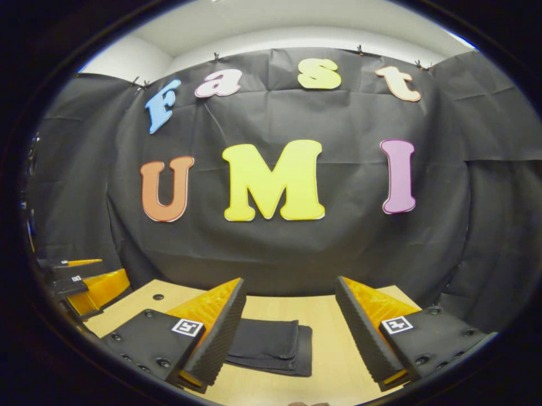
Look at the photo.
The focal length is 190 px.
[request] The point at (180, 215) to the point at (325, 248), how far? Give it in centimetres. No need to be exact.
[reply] 54 cm or so.
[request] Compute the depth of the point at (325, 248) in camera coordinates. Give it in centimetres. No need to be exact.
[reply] Its depth is about 56 cm.
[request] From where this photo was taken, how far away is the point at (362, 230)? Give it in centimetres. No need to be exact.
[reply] 54 cm or so.
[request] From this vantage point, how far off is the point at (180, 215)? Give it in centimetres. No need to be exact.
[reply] Approximately 63 cm.
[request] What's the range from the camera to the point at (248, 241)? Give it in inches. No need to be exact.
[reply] 24 in.
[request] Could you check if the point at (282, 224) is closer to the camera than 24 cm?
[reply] no
